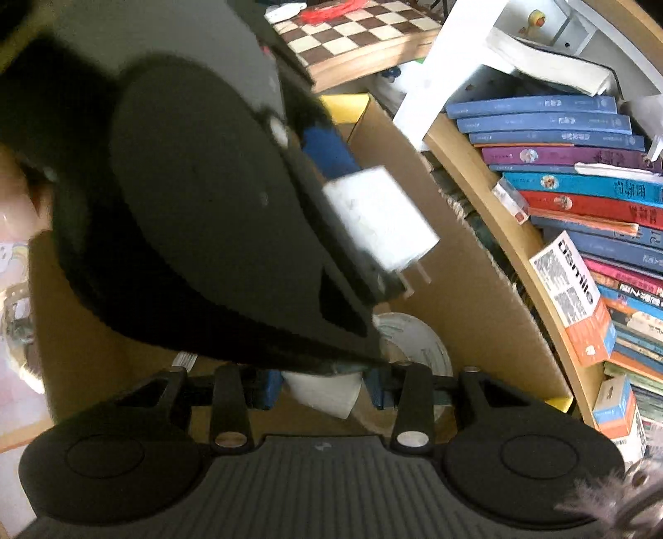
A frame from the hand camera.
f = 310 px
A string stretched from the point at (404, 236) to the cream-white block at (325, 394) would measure 0.080 m.
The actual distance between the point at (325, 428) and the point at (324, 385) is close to 0.082 m.
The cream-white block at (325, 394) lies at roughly 0.127 m from the camera.
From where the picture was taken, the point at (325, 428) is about 0.188 m away.
